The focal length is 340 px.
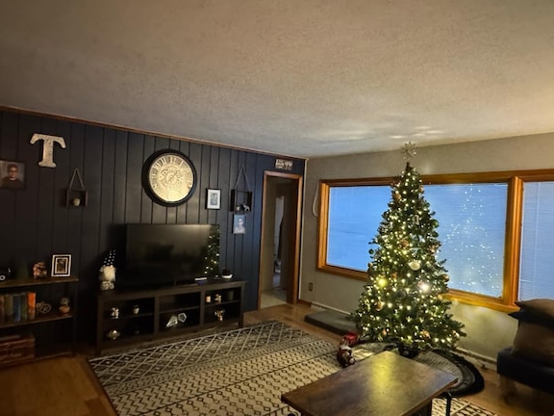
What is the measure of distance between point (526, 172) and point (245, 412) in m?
3.43

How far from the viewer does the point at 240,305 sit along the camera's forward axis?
4373 mm

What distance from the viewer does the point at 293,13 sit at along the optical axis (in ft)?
4.98

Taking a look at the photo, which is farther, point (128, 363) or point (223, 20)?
point (128, 363)

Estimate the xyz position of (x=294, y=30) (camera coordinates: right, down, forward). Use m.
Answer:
(0.09, -0.85, 1.66)

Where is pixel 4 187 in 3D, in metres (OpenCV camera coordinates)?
(-2.59, -0.20, 3.21)

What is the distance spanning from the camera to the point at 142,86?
249 centimetres

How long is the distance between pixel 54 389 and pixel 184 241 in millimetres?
1857

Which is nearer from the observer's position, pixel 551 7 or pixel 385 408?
pixel 551 7

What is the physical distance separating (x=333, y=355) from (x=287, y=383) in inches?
31.7

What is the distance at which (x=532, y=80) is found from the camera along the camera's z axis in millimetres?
2155

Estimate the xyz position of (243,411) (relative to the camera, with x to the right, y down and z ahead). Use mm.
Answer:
(-252, 1543, 2574)

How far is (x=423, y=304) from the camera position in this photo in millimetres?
3432

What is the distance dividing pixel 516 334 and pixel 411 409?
164 cm

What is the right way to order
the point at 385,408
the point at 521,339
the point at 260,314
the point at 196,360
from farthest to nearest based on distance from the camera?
the point at 260,314 > the point at 196,360 > the point at 521,339 > the point at 385,408

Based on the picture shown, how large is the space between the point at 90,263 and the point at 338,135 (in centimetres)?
305

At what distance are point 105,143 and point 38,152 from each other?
63 cm

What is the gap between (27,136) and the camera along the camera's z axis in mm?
3303

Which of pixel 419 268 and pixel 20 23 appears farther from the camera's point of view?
pixel 419 268

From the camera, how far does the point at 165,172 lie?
418cm

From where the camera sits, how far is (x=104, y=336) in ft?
11.5

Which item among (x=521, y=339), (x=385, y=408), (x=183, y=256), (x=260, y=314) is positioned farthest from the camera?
(x=260, y=314)

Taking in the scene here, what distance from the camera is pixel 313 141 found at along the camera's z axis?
13.8ft
